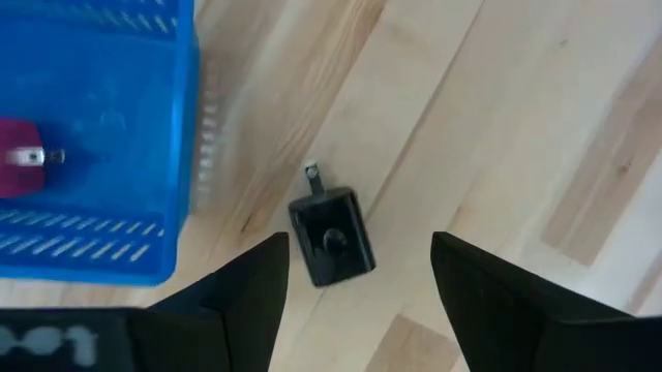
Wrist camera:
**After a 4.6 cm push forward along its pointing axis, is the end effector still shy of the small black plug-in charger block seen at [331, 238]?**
No.

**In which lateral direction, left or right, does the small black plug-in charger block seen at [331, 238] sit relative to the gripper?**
I'd say left.

